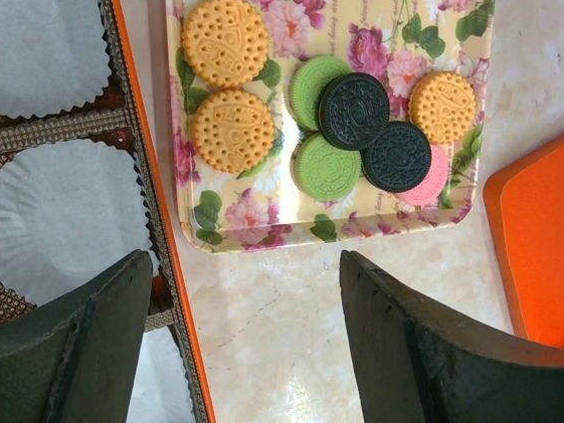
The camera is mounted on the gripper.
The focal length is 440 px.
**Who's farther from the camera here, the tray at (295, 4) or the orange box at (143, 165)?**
the tray

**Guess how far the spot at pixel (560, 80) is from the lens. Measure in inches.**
13.9 in

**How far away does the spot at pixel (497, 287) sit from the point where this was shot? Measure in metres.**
0.377 m

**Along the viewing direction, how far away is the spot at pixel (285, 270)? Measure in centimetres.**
29.7 cm

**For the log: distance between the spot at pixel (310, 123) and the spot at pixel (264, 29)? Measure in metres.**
0.060 m

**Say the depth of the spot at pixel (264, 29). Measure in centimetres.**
24.1 cm

